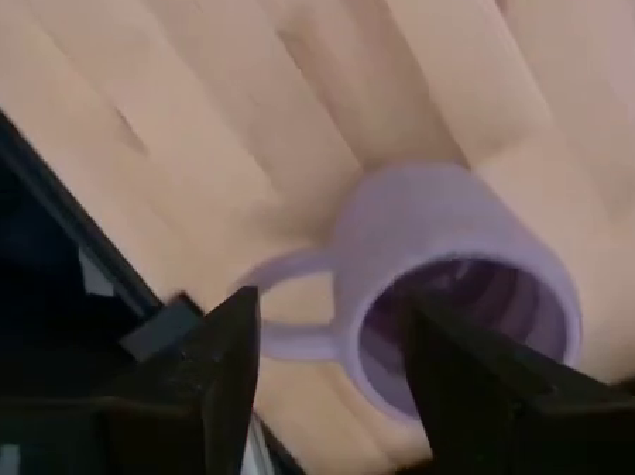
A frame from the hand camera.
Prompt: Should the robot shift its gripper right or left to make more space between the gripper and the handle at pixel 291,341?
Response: right

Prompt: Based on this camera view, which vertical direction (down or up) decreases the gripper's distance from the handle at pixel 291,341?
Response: down

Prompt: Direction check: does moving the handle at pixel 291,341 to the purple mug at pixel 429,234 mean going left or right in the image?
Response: right

